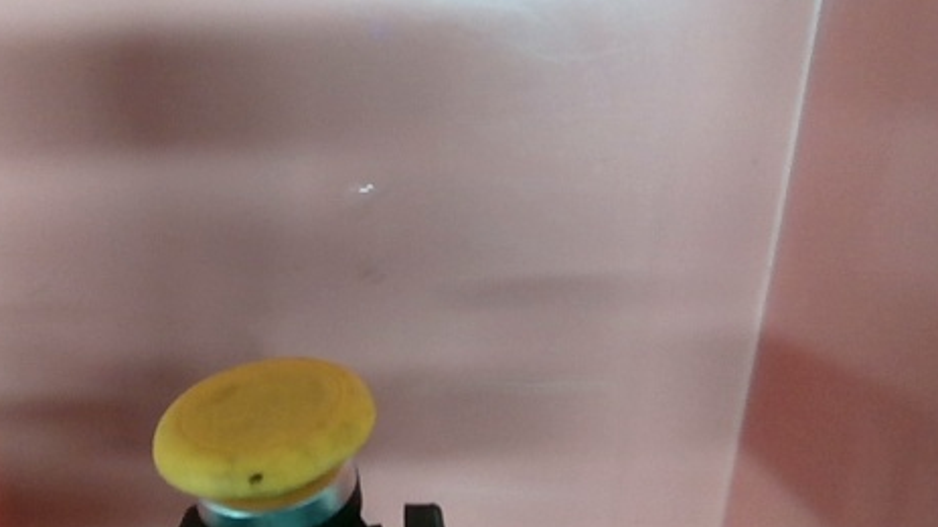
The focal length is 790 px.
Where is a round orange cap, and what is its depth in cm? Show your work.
Location: (264, 432)
Endpoints: (154, 433), (371, 433)
Span in the image = 371 - 154 = 217 px
True span: about 3.8 cm
Distance from the camera = focal length * true span / span in the image = 790 * 3.8 / 217 = 13.8 cm
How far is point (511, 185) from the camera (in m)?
0.20
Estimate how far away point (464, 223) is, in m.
0.21
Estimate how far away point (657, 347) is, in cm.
21.5
